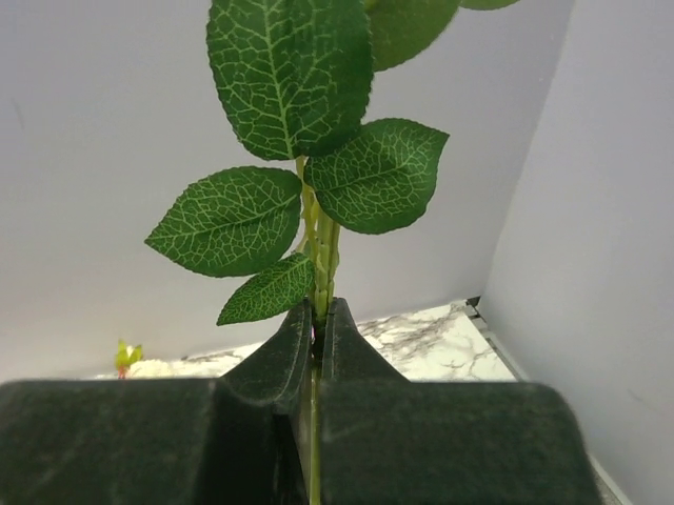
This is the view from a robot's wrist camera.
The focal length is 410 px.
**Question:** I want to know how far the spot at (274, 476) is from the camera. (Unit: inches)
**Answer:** 2.3

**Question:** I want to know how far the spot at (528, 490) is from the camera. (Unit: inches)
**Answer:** 1.1

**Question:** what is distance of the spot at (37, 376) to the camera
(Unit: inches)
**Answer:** 19.6

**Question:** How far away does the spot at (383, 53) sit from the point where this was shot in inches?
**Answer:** 4.0

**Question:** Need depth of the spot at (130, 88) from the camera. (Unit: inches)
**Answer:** 13.8

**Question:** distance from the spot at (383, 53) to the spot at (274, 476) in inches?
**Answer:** 3.7

